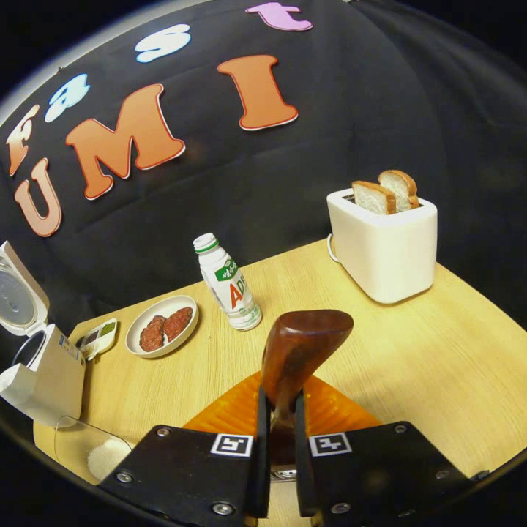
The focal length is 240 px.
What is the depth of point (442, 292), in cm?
32.5
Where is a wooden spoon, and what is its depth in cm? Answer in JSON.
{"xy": [307, 335], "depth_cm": 7.8}
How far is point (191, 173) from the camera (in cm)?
55.2
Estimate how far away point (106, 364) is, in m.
0.420
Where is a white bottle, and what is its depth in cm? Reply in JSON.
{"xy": [222, 275], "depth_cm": 35.5}
